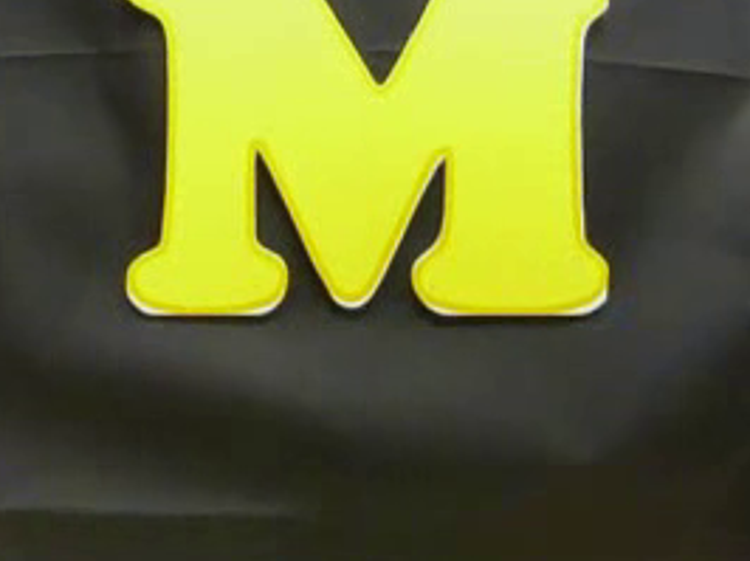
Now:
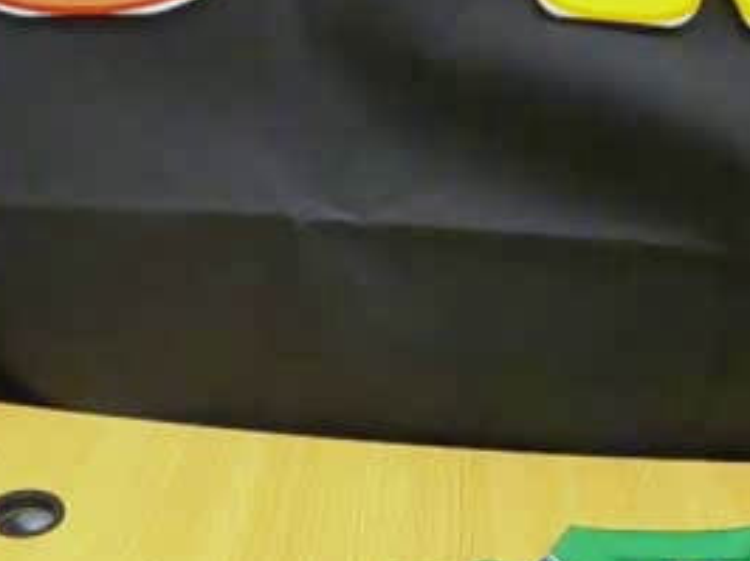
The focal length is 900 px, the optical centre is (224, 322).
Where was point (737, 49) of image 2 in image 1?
[328, 327]
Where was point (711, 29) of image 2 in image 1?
[301, 312]
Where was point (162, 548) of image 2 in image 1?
out of view
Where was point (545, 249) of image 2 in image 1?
[155, 520]
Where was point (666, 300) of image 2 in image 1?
[282, 558]
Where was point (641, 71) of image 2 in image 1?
[233, 359]
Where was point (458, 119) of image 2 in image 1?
[61, 410]
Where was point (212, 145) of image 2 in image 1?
out of view
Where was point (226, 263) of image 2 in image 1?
out of view
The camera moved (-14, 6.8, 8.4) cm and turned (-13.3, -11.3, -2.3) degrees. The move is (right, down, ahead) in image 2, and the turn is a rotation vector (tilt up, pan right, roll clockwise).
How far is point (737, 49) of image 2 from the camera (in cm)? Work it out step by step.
In image 1: (328, 327)
Lens distortion: too large to triangulate
Depth: about 49.4 cm
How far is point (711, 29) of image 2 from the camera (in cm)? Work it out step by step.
In image 1: (301, 312)
Lens distortion: too large to triangulate
Depth: about 49.4 cm
